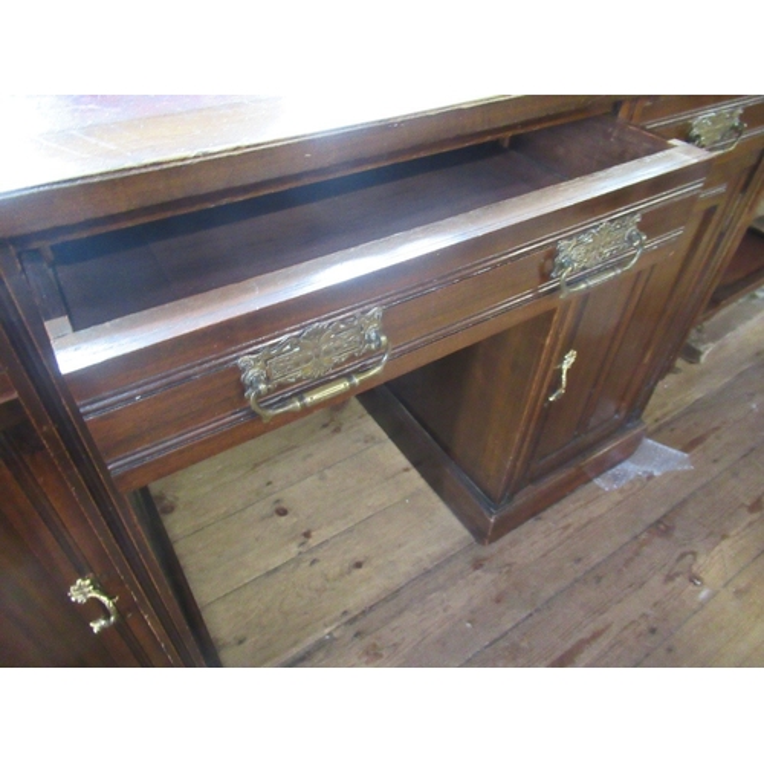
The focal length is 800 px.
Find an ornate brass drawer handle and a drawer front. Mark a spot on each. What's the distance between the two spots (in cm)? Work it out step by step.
Ornate brass drawer handle: pixel (314, 362), depth ≈ 62.3 cm
Drawer front: pixel (401, 303), depth ≈ 63.8 cm
Gap across the image ≈ 8.3 cm
Depth gap = 63.8 − 62.3 = 1.5 cm
Straight-line distance = √(gap across the image² + depth gap²) = √(8.3² + 1.5²) = 8.4 cm
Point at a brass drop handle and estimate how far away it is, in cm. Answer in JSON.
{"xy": [320, 390], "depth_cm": 63.5}
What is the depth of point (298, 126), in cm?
60.4
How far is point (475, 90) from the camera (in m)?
0.687
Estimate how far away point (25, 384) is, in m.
0.487
